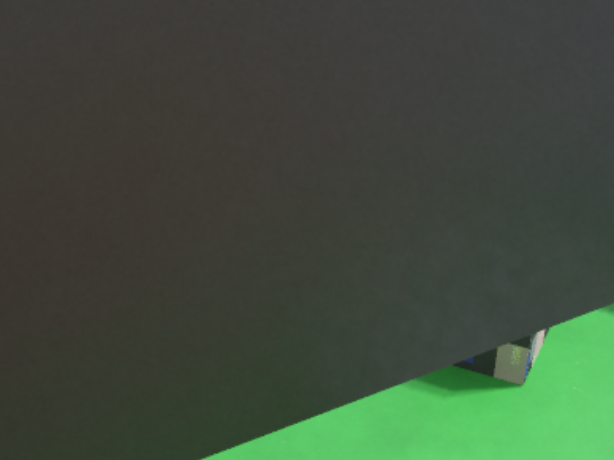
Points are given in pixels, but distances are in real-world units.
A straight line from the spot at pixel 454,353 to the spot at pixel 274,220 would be 4.4 inches long.
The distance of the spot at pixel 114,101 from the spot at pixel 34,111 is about 0.9 inches.
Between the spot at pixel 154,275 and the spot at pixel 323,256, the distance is 2.4 inches.
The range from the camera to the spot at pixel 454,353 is 16.6 inches.
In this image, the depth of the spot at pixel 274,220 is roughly 13.5 inches.
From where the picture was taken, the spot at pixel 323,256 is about 14.3 inches away.
